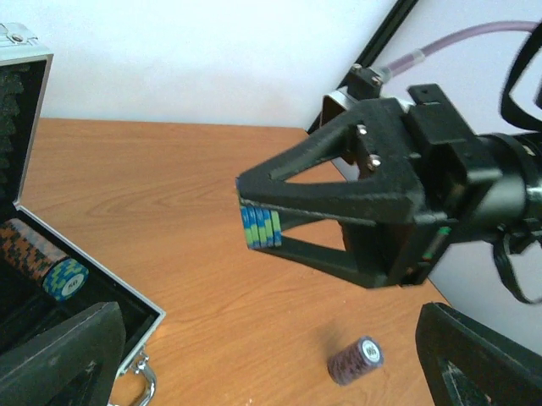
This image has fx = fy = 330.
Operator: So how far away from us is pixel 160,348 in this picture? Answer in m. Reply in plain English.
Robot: In this image, the depth of pixel 160,348 is roughly 0.366 metres.
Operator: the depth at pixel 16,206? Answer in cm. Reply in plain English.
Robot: Pixel 16,206 lies at roughly 35.9 centimetres from the camera.
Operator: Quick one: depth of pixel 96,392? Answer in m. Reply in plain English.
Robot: The camera sees pixel 96,392 at a depth of 0.082 metres.
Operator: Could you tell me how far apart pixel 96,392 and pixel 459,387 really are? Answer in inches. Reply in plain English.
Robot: Pixel 459,387 lies at a distance from pixel 96,392 of about 3.5 inches.
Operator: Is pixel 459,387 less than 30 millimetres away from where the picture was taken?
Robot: No.
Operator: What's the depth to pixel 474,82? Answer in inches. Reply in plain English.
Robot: The distance from the camera to pixel 474,82 is 26.5 inches.
